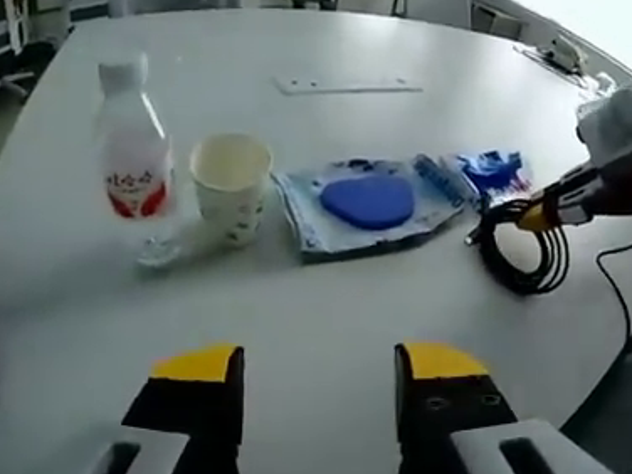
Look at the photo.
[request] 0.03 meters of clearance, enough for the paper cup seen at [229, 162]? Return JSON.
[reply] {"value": false}
